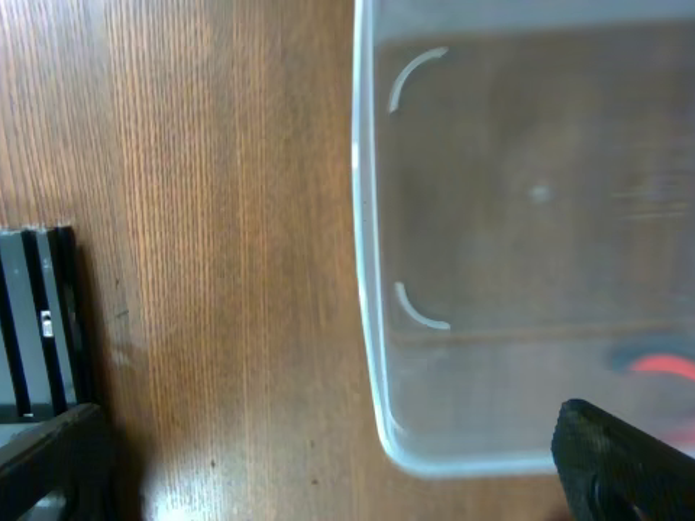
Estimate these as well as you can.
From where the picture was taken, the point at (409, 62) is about 238 mm away.
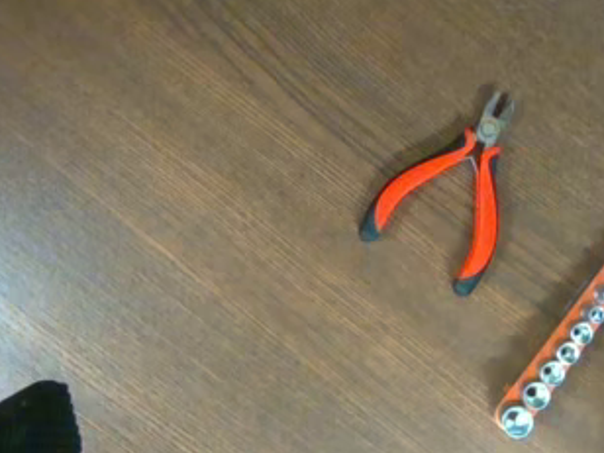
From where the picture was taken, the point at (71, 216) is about 360 mm away.
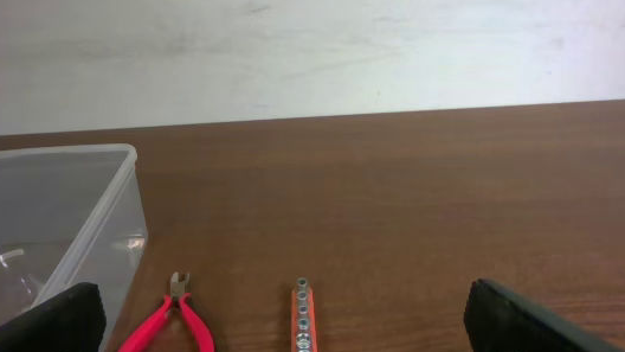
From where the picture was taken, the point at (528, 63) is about 613 mm away.
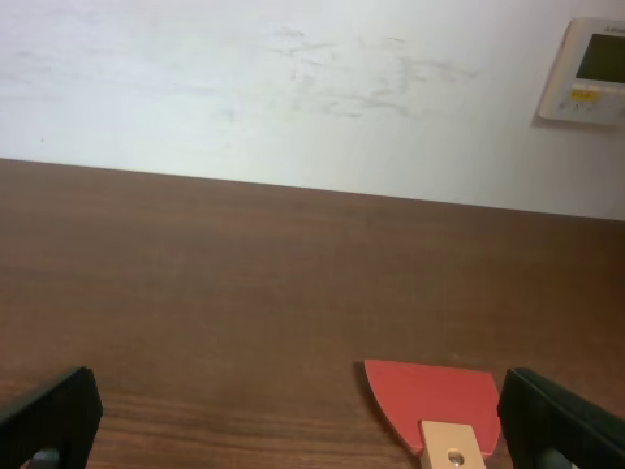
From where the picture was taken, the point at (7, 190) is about 515 mm away.
